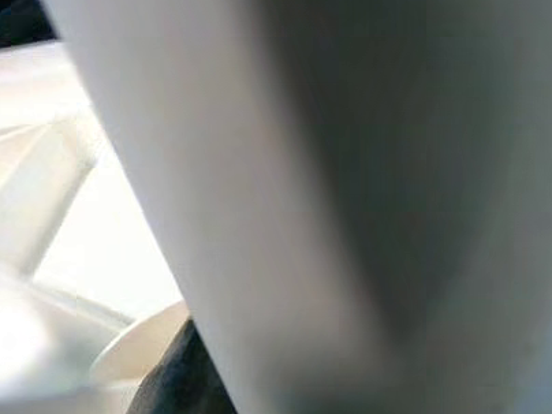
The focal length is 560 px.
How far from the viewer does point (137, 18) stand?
0.048 meters

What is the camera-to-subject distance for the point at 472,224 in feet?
0.159

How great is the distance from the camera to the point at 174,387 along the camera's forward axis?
0.206 feet

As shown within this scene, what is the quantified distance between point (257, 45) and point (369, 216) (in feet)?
0.057

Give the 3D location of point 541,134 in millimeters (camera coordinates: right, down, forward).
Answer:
(24, -6, 47)

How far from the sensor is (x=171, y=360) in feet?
0.222

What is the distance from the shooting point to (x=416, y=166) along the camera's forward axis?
46mm

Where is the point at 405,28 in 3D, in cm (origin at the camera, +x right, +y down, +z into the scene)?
(1.0, -1.3, 4.0)

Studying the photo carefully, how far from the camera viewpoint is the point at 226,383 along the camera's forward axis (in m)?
0.062

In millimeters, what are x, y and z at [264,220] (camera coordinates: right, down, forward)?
(-1, 1, 51)

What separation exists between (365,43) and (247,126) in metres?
0.012

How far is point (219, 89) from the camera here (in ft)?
0.153

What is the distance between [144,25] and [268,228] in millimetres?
21

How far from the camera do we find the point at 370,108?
43 millimetres

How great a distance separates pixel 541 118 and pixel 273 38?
24 millimetres

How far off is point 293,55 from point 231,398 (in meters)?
0.038

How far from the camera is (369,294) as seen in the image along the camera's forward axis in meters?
0.052
